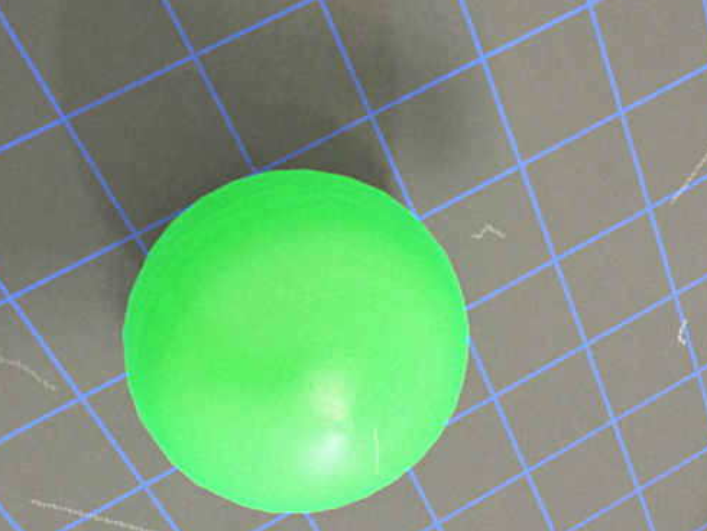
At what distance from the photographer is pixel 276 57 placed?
0.18 meters

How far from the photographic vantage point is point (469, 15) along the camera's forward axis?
0.605 feet

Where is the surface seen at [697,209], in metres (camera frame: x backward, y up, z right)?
(-0.217, 0.013, 0.077)

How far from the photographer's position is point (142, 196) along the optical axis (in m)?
0.18

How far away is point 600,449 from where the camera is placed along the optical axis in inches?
9.31

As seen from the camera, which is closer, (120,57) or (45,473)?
(120,57)

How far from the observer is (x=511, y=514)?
236 mm

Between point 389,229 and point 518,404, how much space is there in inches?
3.41

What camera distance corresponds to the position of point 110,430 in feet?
0.65

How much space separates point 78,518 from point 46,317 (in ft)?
0.15

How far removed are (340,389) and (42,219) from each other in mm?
69

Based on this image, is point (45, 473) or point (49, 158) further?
point (45, 473)

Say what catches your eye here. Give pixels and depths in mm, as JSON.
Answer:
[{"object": "ball", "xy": [295, 340], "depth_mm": 140}]

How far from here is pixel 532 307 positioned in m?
0.21

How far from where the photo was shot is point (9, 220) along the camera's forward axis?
17.7cm

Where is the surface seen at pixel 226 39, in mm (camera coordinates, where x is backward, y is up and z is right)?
(-174, 39, -22)
